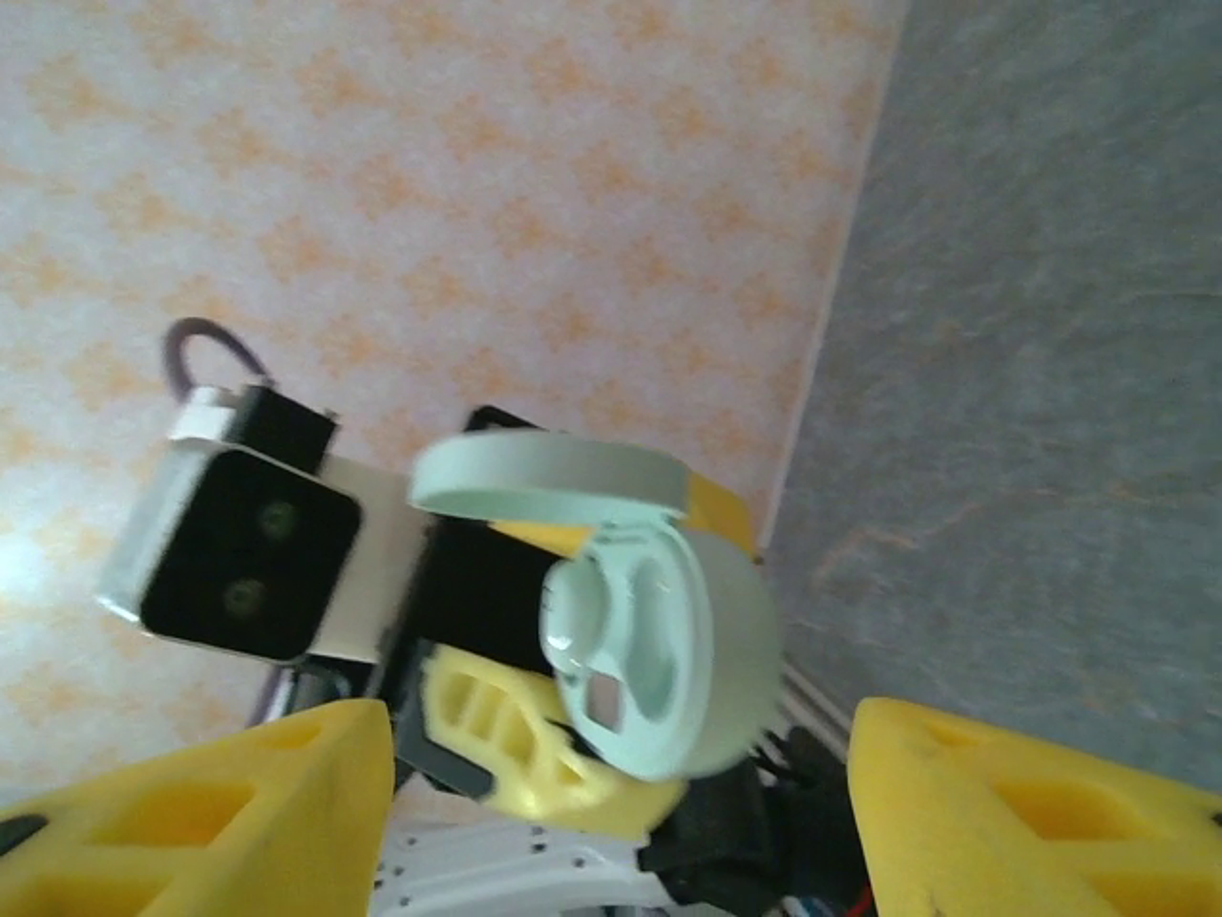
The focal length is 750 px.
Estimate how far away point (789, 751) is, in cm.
55.8
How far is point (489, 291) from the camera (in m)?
0.685
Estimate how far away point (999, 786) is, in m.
0.069
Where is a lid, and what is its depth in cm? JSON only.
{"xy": [510, 476], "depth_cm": 10.5}
